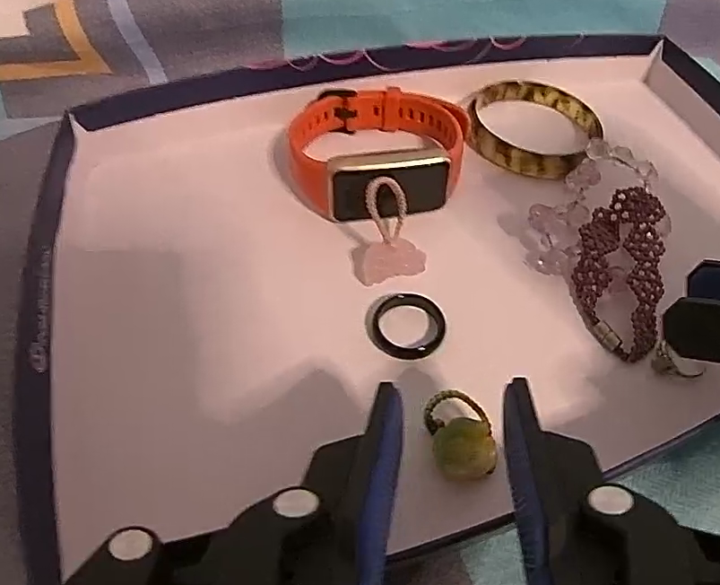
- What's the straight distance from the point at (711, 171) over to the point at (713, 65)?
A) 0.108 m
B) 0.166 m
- A
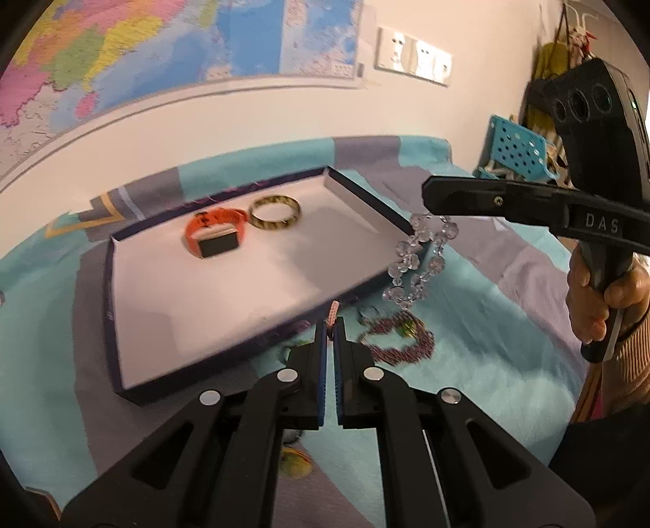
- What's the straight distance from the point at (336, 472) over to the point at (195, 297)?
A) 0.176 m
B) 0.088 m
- A
